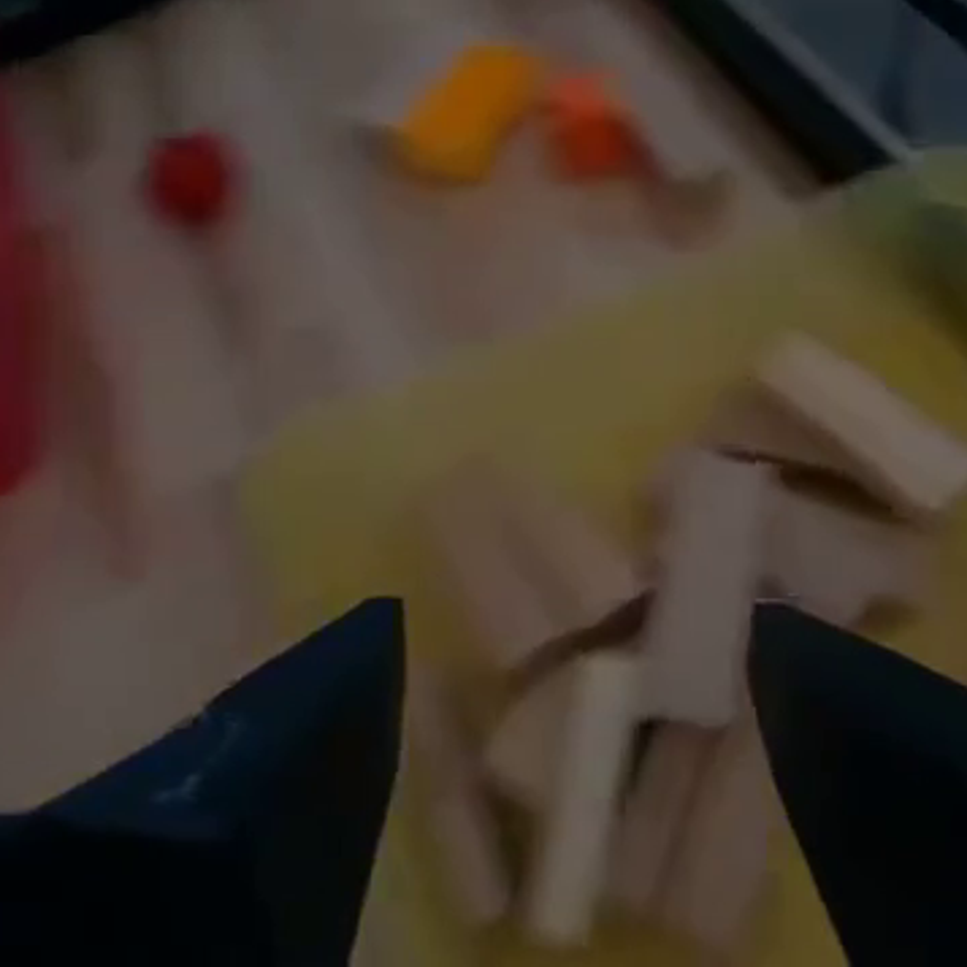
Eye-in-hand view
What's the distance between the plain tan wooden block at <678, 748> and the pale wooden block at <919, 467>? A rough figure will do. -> 0.11 metres
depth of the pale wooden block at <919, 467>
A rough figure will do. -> 0.26 metres
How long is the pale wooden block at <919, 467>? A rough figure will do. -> 0.07 metres
